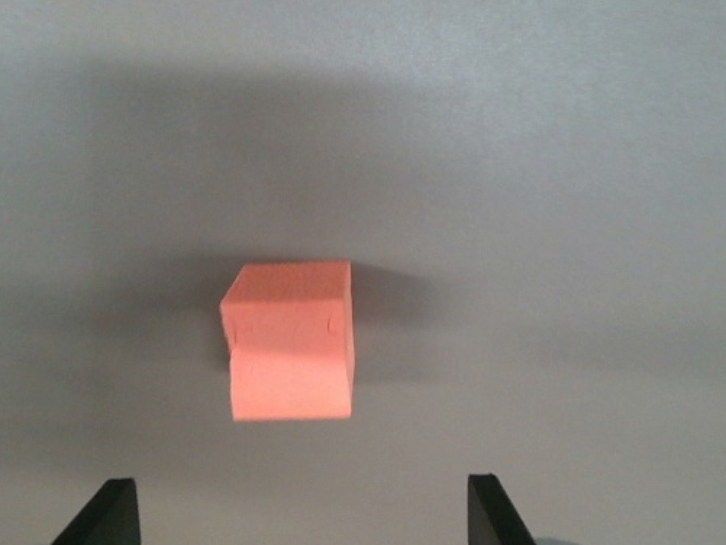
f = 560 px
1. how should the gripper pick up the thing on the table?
grip opposite sides, squeeze gently
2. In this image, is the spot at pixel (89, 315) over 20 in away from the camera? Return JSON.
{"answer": false}
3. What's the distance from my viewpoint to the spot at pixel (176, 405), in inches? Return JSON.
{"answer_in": 13.7}
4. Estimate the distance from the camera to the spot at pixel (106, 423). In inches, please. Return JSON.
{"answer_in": 13.9}
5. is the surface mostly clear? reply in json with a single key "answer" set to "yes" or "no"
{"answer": "yes"}
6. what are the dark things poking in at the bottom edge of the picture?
gripper fingers
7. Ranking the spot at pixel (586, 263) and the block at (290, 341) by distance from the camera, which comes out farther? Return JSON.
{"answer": "spot at pixel (586, 263)"}
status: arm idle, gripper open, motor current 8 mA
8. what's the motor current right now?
8 mA
